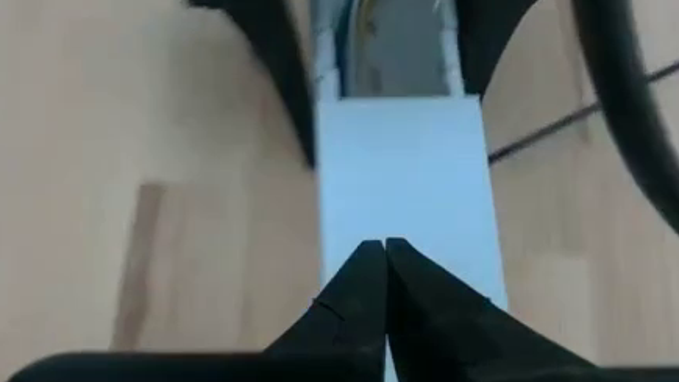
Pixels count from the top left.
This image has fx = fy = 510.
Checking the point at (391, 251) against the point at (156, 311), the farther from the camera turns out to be the point at (156, 311).
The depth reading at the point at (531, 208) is 0.200 metres.
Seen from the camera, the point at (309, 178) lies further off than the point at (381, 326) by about 0.131 metres.
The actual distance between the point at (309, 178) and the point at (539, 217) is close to 0.091 metres.
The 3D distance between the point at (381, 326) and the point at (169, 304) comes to 0.136 metres.
